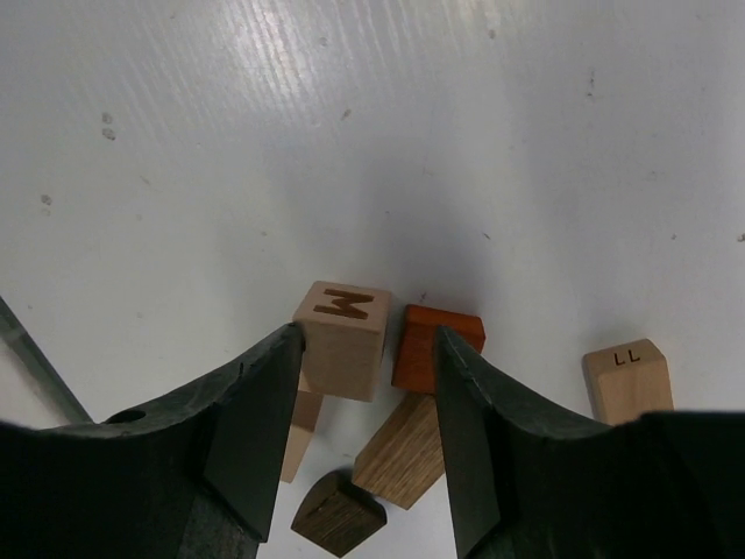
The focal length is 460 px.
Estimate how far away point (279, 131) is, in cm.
15.2
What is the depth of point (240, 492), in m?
0.091
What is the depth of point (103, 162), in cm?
16.1
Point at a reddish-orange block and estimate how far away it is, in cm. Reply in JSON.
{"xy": [414, 363], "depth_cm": 17.0}
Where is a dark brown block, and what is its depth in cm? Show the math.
Pixel: (338, 517)
Edges: (307, 494), (366, 539)
Size in the image = sqrt((366 - 307)^2 + (539 - 494)^2) = 74 px
Actual size: about 3.4 cm
Depth = focal length * actual size / size in the image = 460 * 3.4 / 74 = 21.1 cm
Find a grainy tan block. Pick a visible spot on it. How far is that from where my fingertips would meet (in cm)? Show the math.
Where the fingertips would meet: pixel (365, 333), depth: about 14.9 cm
Grainy tan block: pixel (342, 319), depth: about 15.1 cm
Ahead = object depth - fingertip depth = 15.1 - 14.9 = 0.2 cm
Right of the fingertips: about -0.8 cm
Down from the fingertips: about -0.4 cm
Distance = sqrt(ahead^2 + right^2 + down^2) = sqrt(0.2^2 + (-0.8)^2 + (-0.4)^2) = 0.9 cm
